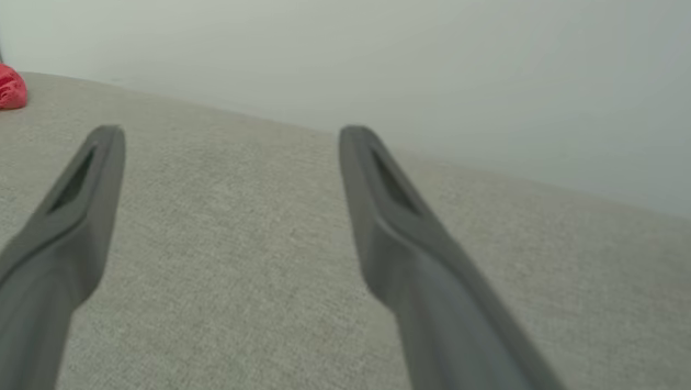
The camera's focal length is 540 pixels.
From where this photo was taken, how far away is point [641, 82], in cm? 53.9 cm
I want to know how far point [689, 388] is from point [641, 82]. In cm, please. 34.7 cm
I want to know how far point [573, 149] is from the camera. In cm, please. 59.1 cm
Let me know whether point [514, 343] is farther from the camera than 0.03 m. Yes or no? yes
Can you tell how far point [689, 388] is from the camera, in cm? 27.3 cm
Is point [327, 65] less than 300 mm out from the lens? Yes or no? no
